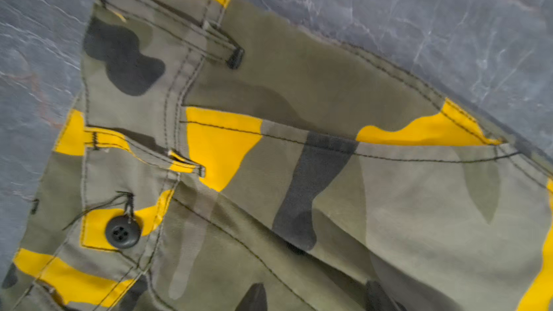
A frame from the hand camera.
Query: Which horizontal direction does the cloth at x=307, y=176 take toward the button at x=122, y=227 in this image, right or left?
Result: left
Query: Image-space vertical direction needed to move the cloth at x=307, y=176 onto the button: up or down?
Result: down
Query: Compared with 1.4 inches, is the button wider?
Result: No.
